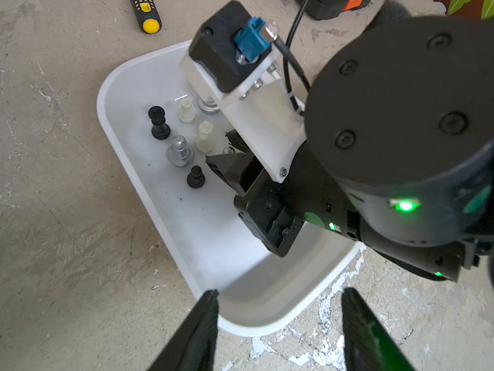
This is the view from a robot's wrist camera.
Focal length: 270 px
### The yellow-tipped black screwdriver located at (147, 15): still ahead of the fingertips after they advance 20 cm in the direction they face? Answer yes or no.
yes

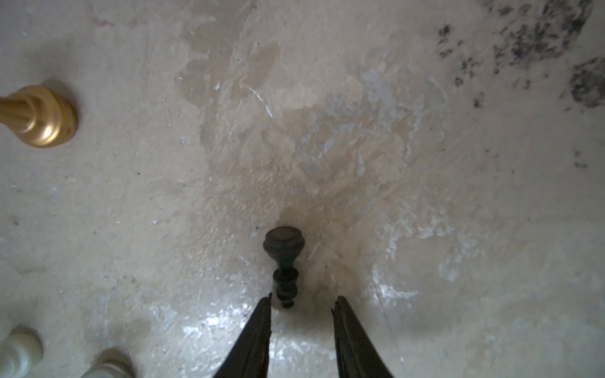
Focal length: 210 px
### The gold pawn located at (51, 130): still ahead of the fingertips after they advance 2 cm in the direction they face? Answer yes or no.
yes

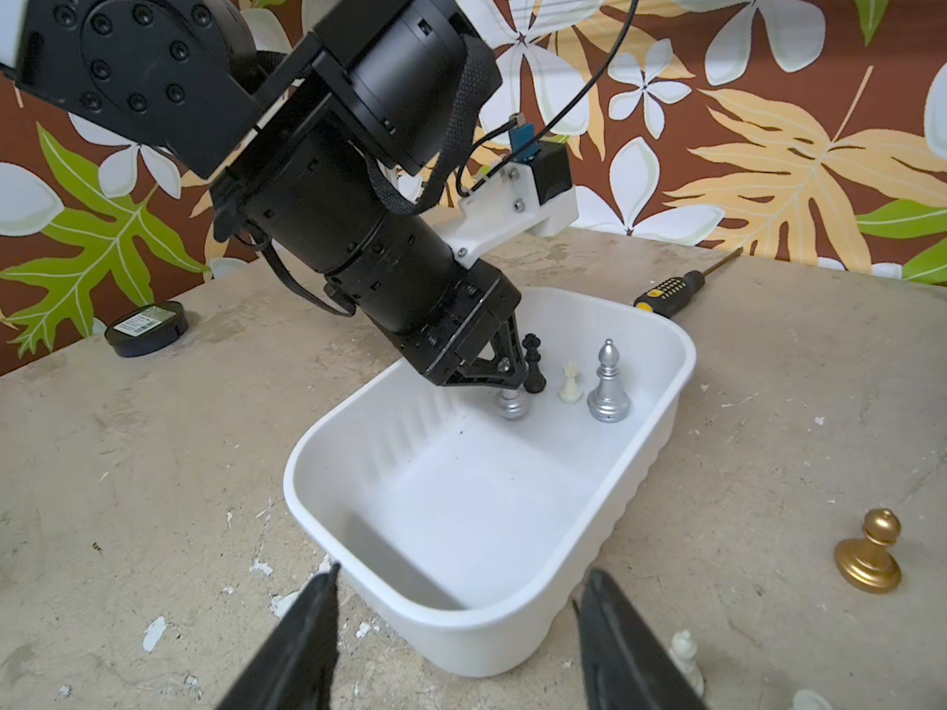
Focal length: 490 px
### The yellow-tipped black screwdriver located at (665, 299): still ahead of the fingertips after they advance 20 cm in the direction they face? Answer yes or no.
yes

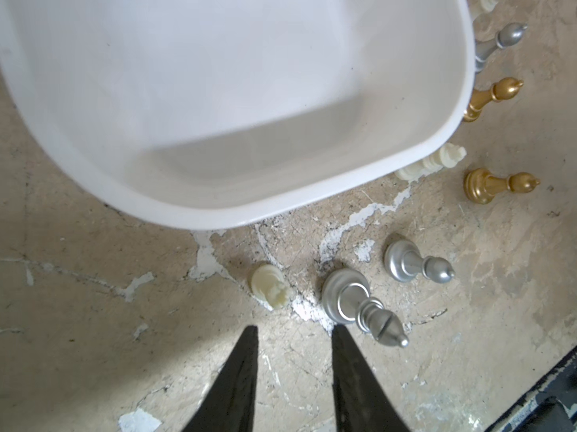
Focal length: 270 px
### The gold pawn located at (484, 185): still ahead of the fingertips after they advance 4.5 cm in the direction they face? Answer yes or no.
yes

